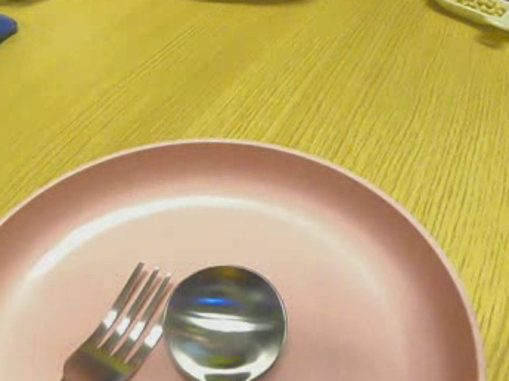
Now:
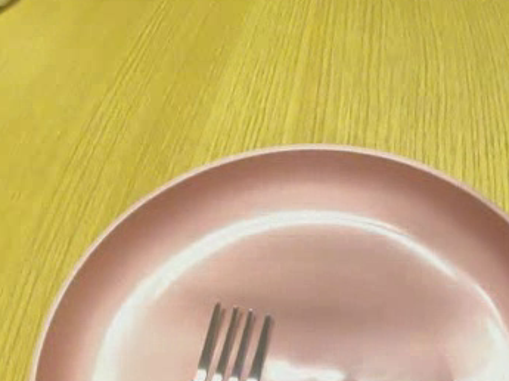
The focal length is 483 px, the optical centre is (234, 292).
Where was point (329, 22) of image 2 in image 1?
[344, 67]
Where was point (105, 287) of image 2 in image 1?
[50, 224]
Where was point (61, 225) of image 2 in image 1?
[38, 174]
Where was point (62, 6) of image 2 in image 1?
[118, 2]
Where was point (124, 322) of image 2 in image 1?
[55, 261]
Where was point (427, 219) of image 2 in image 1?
[358, 233]
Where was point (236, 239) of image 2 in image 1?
[181, 215]
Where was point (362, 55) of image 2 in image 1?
[360, 98]
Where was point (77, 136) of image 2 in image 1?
[85, 107]
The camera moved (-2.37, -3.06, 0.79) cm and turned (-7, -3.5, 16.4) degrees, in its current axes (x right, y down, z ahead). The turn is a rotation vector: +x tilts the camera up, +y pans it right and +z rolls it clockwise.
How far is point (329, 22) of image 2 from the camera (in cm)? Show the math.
Same point in image 1: (344, 67)
Lens distortion: too large to triangulate
Estimated depth ≈ 23.5 cm
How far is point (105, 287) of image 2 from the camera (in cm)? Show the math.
Same point in image 1: (50, 224)
Lens distortion: too large to triangulate
Estimated depth ≈ 17.5 cm
